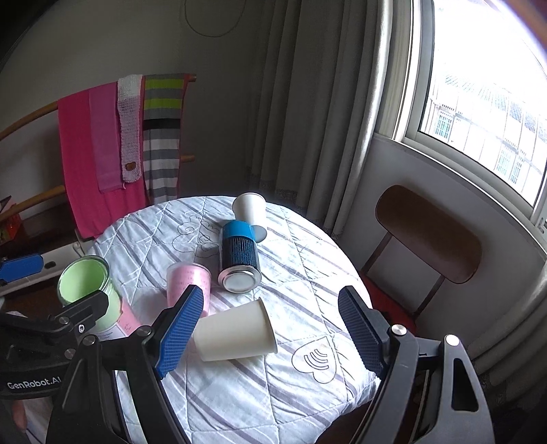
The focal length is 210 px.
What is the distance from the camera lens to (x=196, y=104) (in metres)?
1.111

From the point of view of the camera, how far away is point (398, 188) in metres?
0.627

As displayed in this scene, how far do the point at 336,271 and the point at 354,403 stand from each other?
237 mm

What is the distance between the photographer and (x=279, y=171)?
115.6 cm

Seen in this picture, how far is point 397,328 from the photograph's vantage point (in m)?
0.071

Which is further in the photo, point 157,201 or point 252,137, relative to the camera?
point 252,137

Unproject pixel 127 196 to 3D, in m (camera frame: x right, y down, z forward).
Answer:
(-0.753, -0.198, 0.918)

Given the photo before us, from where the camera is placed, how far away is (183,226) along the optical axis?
42.3 centimetres

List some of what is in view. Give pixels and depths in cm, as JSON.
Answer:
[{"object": "can", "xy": [238, 256], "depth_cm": 29.8}]

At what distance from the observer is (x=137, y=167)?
0.878 meters

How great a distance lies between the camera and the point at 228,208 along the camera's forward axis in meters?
0.502

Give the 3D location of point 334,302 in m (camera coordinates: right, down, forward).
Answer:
(0.104, 0.110, 0.316)

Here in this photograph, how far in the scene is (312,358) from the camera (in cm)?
23.5

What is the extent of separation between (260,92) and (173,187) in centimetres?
78.2

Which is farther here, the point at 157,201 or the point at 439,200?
the point at 157,201

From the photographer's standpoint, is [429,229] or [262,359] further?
[429,229]

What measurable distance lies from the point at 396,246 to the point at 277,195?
0.734 m

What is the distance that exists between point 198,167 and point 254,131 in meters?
0.455
